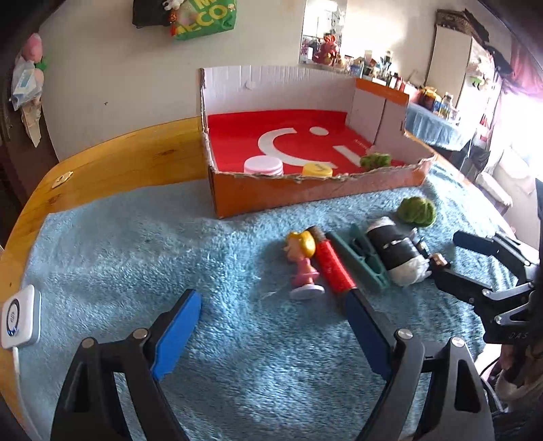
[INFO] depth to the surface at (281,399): 0.086 meters.
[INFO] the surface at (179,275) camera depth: 0.130 meters.
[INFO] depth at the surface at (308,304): 0.125 meters.
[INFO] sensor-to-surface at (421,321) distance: 0.115 meters.
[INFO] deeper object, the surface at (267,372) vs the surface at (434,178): The surface at (434,178).
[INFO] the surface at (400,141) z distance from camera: 0.243 meters.
